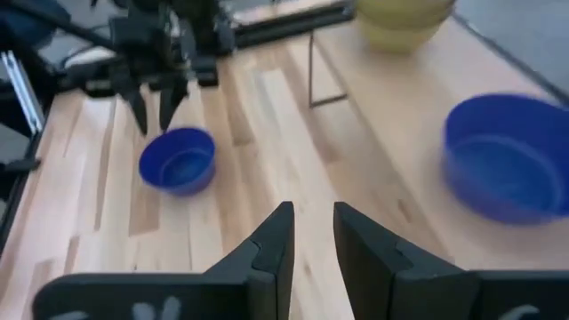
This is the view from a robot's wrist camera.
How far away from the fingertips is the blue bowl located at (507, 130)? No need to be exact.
around 264 mm
